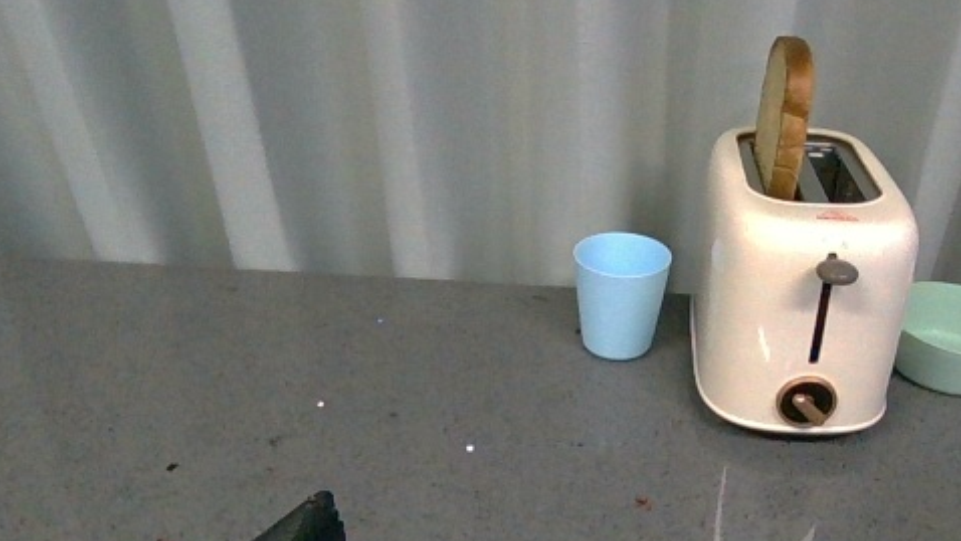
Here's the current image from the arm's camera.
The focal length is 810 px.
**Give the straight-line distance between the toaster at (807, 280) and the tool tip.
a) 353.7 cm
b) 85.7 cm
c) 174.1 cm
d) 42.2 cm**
d)

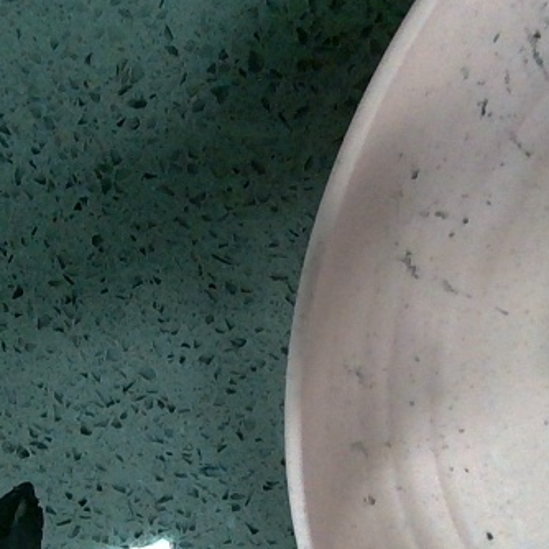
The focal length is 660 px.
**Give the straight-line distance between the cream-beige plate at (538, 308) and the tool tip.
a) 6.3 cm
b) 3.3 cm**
a)

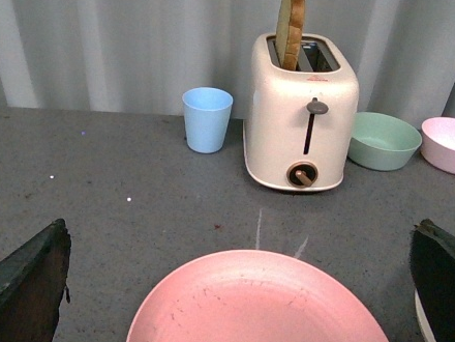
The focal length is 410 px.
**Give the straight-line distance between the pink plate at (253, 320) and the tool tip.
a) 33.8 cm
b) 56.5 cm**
a)

